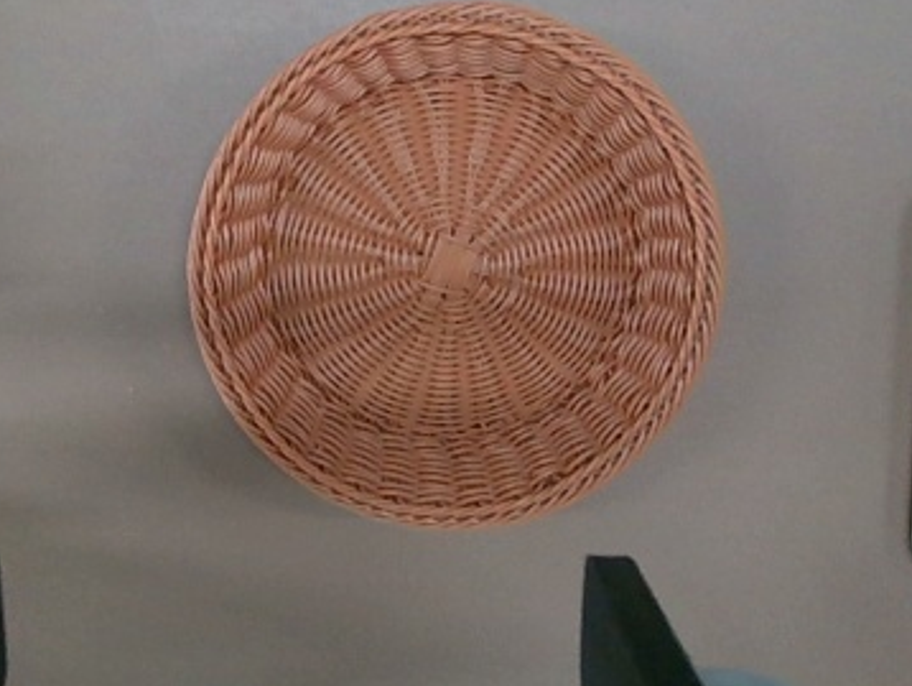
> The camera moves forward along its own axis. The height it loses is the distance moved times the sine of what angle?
approximately 75 degrees
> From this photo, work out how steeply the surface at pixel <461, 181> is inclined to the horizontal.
approximately 1 degree
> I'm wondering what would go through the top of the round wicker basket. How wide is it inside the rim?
approximately 27.4 cm
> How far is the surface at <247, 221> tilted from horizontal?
approximately 53 degrees
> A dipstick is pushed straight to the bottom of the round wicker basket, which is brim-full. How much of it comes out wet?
approximately 4.7 cm
